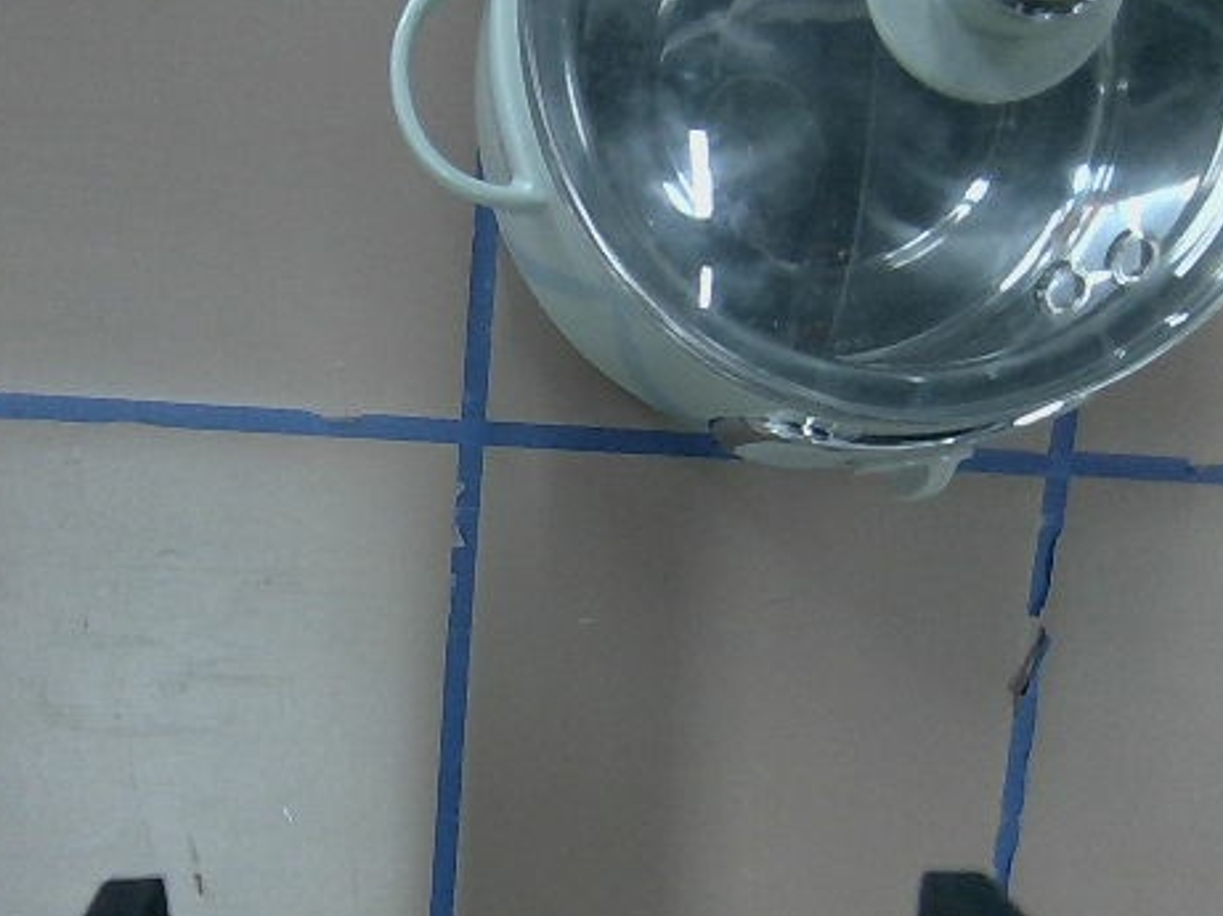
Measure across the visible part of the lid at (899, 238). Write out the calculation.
Real span ≈ 10.6 cm
Endpoints: (899, 30), (899, 420)
Apparent span = 420 - 30 = 390 px
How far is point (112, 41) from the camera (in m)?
0.466
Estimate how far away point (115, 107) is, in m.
0.470
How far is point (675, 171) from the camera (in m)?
0.427
